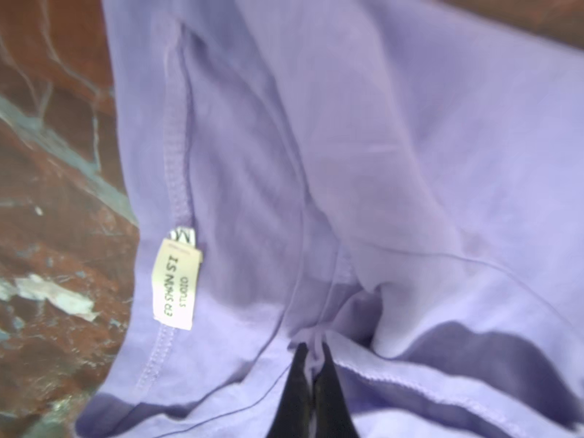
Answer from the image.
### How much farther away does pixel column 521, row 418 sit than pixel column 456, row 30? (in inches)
0.9

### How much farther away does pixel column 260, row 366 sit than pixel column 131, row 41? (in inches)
1.4

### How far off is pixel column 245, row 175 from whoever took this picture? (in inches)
3.6

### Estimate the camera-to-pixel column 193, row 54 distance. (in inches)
3.1

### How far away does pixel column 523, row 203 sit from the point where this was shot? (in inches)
3.1

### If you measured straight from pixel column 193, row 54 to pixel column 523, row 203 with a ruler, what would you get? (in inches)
4.7

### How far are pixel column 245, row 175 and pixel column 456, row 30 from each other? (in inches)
3.1

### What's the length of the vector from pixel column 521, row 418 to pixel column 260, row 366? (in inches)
4.3

